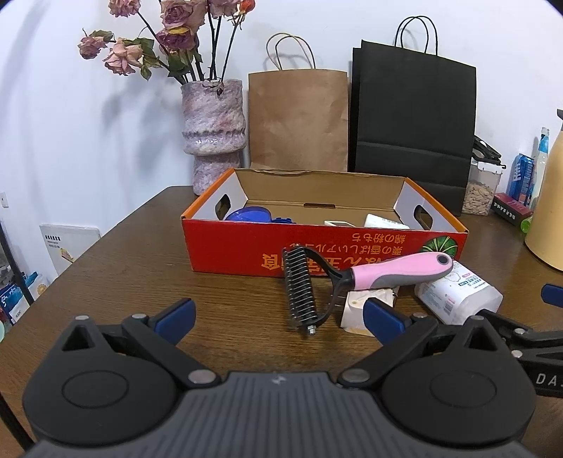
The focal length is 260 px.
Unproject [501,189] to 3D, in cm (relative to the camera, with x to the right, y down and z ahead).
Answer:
(62.7, -12.9, 53.7)

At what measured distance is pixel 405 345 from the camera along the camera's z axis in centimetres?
7.2

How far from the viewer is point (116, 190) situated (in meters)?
0.674

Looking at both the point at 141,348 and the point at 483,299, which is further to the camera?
the point at 483,299

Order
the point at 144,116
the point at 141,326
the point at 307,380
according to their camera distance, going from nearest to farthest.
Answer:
1. the point at 307,380
2. the point at 141,326
3. the point at 144,116

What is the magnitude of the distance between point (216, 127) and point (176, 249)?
243mm

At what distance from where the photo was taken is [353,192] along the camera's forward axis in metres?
0.466

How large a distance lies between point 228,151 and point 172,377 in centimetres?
46.9

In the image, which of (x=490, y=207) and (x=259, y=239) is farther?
(x=490, y=207)

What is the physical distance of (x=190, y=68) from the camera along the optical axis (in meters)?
0.406

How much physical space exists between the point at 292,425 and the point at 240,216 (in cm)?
32.7

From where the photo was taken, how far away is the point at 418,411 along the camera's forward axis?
0.137ft

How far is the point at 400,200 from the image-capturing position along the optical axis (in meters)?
0.447

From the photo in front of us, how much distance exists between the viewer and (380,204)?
1.545ft

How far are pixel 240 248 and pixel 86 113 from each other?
2.358 feet

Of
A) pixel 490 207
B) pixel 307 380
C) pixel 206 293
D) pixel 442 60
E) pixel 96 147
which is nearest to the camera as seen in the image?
pixel 307 380

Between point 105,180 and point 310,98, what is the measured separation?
63.8cm

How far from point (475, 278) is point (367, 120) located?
330mm

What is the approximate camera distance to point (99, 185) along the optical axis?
67.3cm

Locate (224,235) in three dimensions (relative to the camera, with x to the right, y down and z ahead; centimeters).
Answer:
(-5.8, 0.1, 27.1)

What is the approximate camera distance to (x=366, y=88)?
1.312 feet

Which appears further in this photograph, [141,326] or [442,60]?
[442,60]

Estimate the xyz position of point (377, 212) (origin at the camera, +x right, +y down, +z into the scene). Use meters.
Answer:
(0.181, -0.042, 0.465)
